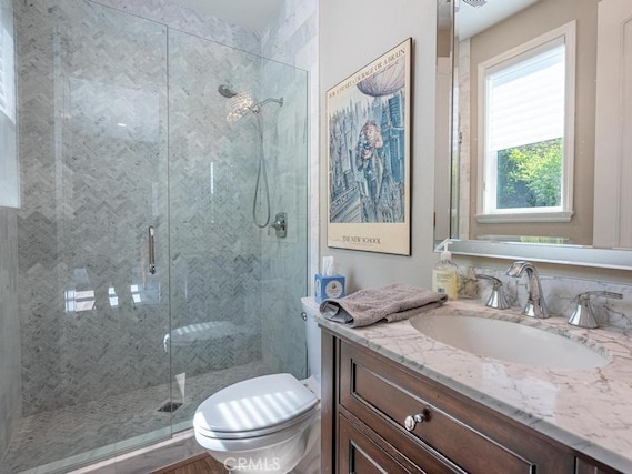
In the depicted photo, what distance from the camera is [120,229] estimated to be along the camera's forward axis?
2.12 m

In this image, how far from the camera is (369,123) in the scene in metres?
1.43

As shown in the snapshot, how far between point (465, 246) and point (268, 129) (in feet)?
5.59

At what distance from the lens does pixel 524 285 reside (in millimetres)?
918

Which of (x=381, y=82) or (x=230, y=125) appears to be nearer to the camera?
(x=381, y=82)

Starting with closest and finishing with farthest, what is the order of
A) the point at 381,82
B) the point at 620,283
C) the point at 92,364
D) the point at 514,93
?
1. the point at 620,283
2. the point at 514,93
3. the point at 381,82
4. the point at 92,364

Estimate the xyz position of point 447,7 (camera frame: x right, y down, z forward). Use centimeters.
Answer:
(44, -77, 110)

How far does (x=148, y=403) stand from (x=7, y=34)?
6.89ft

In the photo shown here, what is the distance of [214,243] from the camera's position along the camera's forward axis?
2.38 meters

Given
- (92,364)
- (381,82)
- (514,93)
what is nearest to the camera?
(514,93)

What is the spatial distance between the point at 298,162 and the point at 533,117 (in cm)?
138

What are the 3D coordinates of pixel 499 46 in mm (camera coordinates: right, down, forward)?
(569, -592, 1007)

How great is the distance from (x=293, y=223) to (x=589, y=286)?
1.60 m

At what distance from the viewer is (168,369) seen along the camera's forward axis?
2.20m

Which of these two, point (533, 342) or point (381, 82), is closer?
point (533, 342)

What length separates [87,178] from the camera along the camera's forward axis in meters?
2.03

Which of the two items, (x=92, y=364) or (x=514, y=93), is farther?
(x=92, y=364)

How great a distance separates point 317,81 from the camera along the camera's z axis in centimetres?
187

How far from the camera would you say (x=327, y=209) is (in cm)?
178

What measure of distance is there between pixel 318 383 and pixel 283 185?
4.08 ft

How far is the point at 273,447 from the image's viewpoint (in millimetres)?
1169

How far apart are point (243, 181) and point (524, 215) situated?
6.18 feet

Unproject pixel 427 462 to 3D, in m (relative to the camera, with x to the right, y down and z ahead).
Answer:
(0.20, 0.41, 0.60)
